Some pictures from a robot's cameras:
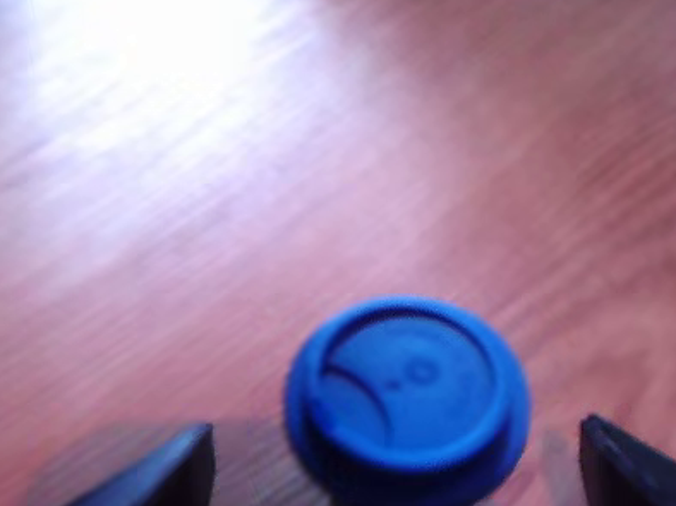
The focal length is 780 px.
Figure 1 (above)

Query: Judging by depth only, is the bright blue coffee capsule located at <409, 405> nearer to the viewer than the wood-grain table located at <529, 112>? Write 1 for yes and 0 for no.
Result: 1
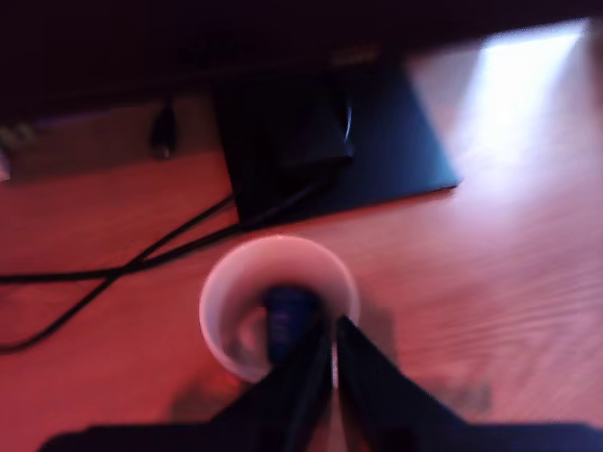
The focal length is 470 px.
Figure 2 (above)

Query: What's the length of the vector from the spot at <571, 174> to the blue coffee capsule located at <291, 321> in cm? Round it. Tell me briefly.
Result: About 27cm.
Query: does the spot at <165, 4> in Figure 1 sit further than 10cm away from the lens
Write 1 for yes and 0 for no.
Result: 1
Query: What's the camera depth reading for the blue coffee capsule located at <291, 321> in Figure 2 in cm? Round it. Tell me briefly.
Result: The camera is 29cm from the blue coffee capsule located at <291, 321> in Figure 2.
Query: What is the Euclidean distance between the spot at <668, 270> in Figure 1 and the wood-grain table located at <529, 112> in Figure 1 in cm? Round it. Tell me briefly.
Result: I'd say 6cm.
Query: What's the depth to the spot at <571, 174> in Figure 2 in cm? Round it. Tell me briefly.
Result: It's 39cm away.
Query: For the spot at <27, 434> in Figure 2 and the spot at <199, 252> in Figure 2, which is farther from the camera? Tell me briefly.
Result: Looks like the spot at <199, 252> in Figure 2.
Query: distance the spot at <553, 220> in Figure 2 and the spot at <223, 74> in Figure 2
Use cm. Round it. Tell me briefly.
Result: They're about 27cm apart.
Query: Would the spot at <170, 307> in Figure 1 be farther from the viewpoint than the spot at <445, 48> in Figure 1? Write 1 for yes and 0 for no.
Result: 0
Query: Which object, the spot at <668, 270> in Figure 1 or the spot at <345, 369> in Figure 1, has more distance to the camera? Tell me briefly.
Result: I'd go with the spot at <668, 270> in Figure 1.
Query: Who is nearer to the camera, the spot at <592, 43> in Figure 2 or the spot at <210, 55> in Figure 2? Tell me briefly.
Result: The spot at <210, 55> in Figure 2.
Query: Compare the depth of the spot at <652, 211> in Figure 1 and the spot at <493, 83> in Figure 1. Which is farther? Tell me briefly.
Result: Looks like the spot at <493, 83> in Figure 1.
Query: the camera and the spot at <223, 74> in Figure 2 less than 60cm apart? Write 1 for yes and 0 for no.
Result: 1
